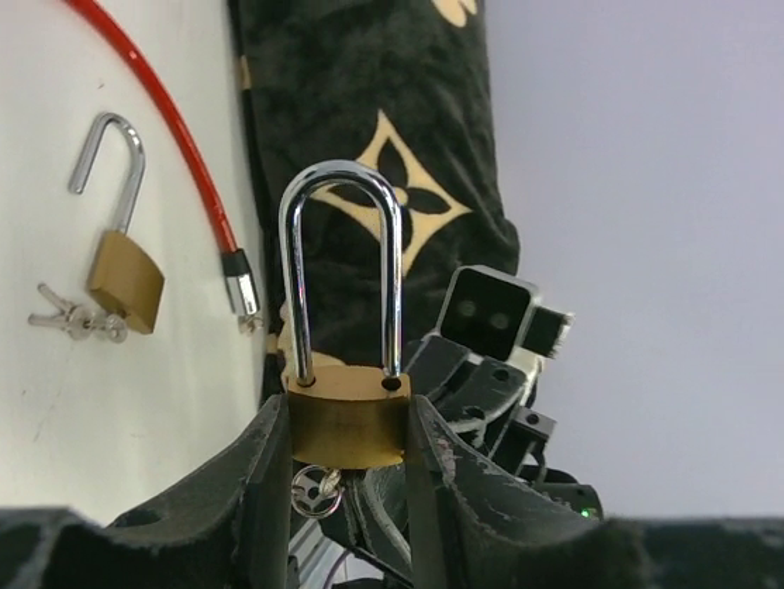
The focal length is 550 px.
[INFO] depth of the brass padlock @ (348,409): 13 centimeters
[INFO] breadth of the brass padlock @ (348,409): 3 centimeters
